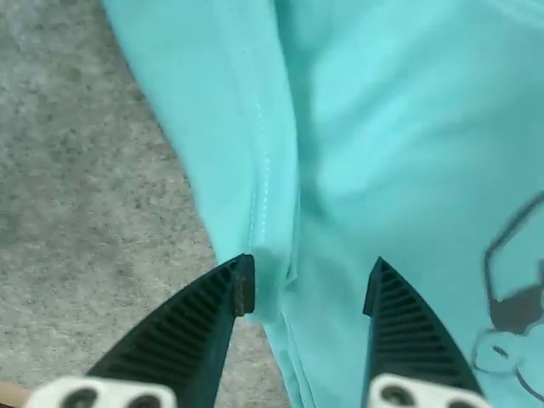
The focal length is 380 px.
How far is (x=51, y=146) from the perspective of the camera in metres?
0.14

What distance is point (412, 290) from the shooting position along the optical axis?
0.11 meters

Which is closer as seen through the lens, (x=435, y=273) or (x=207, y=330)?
(x=207, y=330)

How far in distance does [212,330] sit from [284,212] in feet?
0.17

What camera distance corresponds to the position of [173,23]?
0.11m

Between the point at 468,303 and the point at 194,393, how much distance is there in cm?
12.2

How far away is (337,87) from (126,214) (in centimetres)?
9.6

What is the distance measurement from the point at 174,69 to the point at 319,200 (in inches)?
2.58

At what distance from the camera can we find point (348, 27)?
0.12 meters

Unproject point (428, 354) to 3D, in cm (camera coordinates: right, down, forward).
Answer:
(3.3, 3.4, 8.6)

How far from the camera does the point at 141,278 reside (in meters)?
0.17

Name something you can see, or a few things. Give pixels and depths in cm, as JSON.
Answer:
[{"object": "teal shirt", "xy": [409, 127], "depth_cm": 12.6}]

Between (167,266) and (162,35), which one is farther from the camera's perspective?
(167,266)

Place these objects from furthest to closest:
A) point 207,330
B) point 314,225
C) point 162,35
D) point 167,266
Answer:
1. point 167,266
2. point 314,225
3. point 162,35
4. point 207,330

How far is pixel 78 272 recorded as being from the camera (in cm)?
17.0

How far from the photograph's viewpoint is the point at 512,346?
0.554 feet

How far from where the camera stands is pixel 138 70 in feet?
0.41

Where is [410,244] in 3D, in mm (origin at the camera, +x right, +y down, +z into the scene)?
(49, 15, 145)
